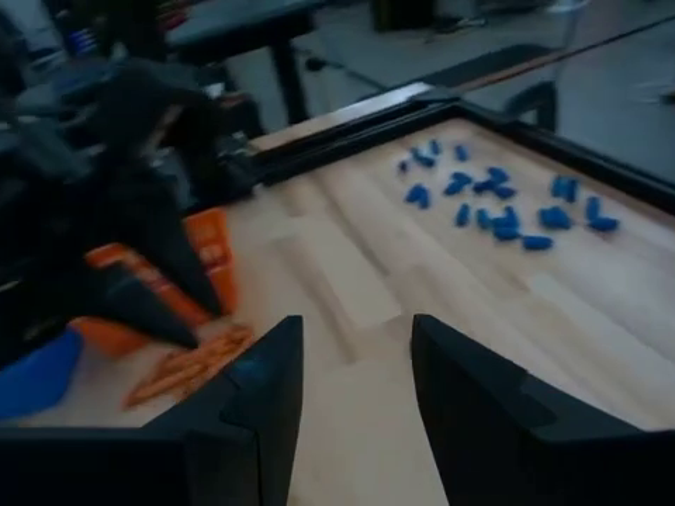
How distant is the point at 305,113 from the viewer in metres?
2.542

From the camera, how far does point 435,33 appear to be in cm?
416.5

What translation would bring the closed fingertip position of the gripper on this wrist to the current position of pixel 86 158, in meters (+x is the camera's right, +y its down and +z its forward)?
(-0.133, -0.067, 0.117)

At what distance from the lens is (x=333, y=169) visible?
2.025ft

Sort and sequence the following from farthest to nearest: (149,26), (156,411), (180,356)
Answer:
(149,26), (180,356), (156,411)

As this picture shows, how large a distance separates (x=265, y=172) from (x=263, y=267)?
0.189 metres

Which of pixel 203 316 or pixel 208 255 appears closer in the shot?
pixel 203 316

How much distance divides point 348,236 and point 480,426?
41.3 cm

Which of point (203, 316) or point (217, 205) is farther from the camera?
point (217, 205)

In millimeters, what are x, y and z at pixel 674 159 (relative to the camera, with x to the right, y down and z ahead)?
(1354, -376, 1900)

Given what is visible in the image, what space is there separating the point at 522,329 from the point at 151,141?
0.282m

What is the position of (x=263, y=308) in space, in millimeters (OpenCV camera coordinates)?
(-68, 51, 419)

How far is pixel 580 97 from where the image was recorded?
2.546 m

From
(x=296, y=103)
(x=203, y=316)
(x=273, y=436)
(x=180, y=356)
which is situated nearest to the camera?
(x=273, y=436)

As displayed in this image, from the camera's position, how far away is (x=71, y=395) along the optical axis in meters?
0.375

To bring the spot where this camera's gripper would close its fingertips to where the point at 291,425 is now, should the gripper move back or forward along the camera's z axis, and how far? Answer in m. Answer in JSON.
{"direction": "back", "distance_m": 0.025}

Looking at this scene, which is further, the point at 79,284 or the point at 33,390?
the point at 33,390

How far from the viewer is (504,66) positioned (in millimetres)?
3144

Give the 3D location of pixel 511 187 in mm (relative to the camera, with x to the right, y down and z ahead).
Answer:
(184, -69, 496)

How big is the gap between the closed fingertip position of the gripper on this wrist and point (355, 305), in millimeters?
290

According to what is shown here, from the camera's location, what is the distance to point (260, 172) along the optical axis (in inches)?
24.01

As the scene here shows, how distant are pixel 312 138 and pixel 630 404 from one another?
0.517m

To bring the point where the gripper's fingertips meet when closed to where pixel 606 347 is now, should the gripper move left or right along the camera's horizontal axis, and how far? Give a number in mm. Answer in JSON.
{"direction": "right", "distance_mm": 178}

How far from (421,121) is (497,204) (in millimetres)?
228

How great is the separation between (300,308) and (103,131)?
0.815 feet

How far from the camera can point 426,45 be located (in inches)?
153.18

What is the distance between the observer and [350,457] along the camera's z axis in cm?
28.8
